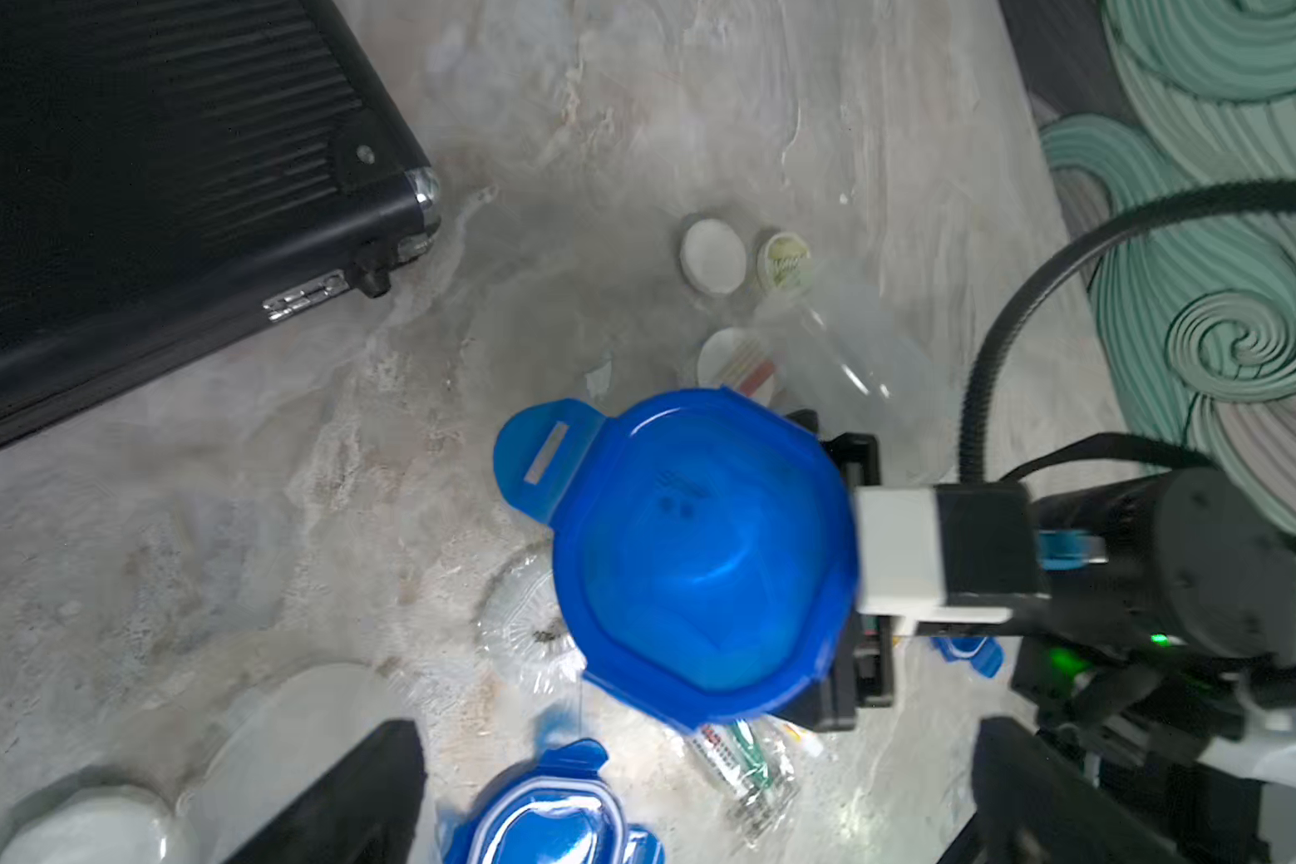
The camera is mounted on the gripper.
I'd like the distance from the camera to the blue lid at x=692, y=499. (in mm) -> About 160 millimeters from the camera.
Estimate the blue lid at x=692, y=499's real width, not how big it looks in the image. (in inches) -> Something like 3.4 inches.
